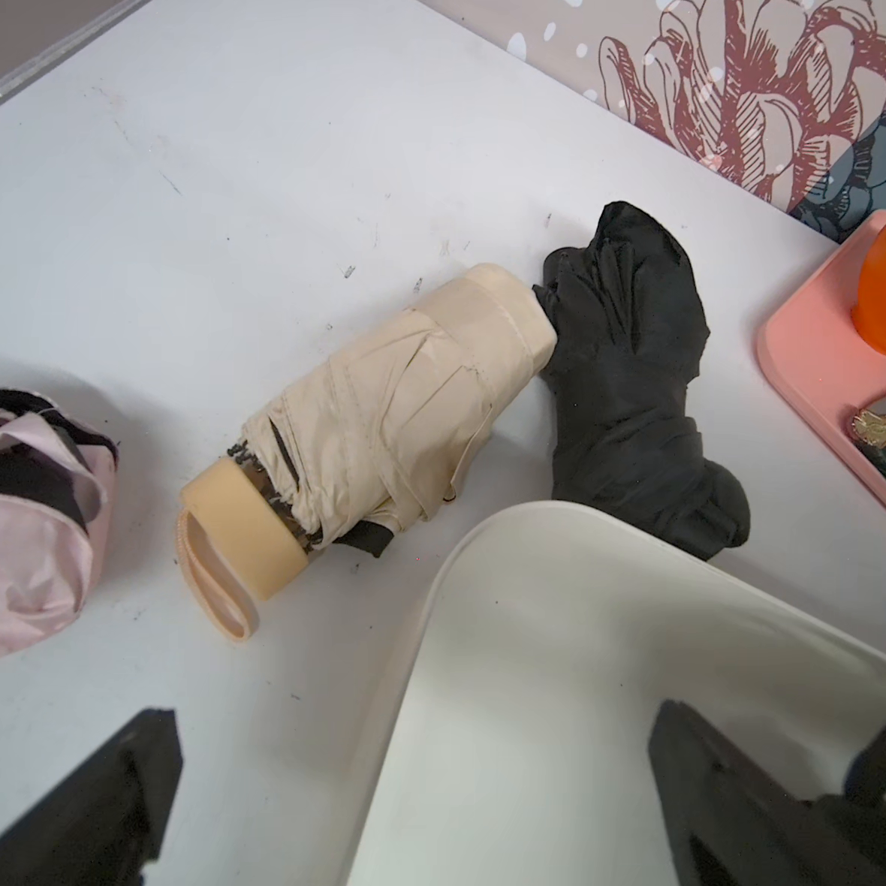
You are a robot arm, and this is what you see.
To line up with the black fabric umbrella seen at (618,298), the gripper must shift right.
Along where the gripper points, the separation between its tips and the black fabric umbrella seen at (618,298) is 190 millimetres.
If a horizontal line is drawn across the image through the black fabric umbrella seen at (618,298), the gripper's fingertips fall below it.
